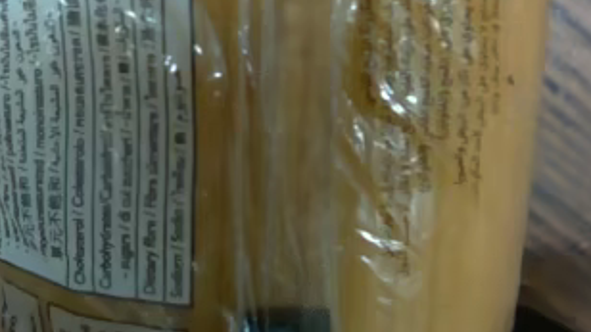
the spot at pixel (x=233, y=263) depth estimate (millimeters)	70
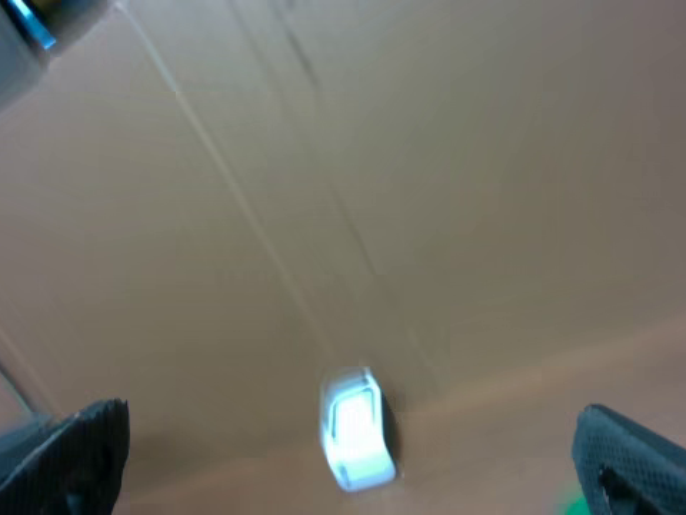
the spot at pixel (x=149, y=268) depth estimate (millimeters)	809
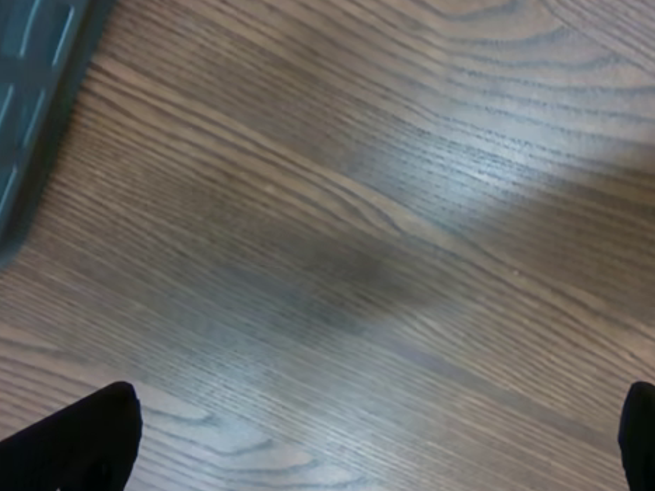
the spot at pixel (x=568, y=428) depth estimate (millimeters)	267
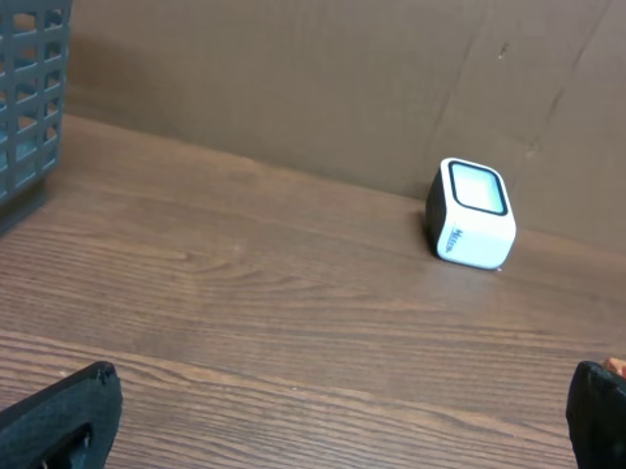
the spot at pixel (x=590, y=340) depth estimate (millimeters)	424
